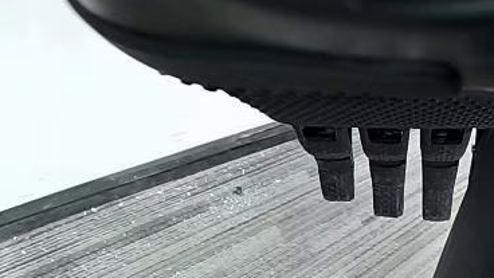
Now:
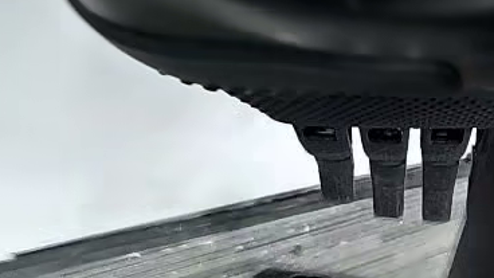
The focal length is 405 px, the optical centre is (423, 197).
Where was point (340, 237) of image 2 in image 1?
[273, 174]
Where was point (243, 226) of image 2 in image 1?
[188, 174]
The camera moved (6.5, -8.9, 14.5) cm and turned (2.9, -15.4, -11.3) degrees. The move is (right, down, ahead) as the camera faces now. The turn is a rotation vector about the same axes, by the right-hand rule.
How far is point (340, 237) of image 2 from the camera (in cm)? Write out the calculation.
Match in image 1: (273, 174)
Lens distortion: small
Without the rotation = (273, 174) rotated by (-2.9, 15.4, 11.3) degrees = (393, 178)
Parallax in y = 178 - 237 = -59 px
Pixels from centre = 178 - 197 = -19 px
Depth = (focal length * move down - pixels from centre * move ahead) / parallax = (405 * (-8.9) - (-19) * 14.5) / (-59) = (-3604.5 - (-275.5)) / (-59) = -3329 / (-59) = 56.4 cm
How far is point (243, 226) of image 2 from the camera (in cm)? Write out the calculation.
Match in image 1: (188, 174)
Lens distortion: small
Without the rotation = (188, 174) rotated by (-2.9, 15.4, 11.3) degrees = (322, 165)
Parallax in x = 322 - 243 = 79 px
Pixels from centre = 322 - 423 = -101 px
Depth = (focal length * move right - pixels from centre * move ahead) / parallax = (405 * 6.5 - (-101) * 14.5) / 79 = (2632.5 - (-1464.5)) / 79 = 4097 / 79 = 51.9 cm
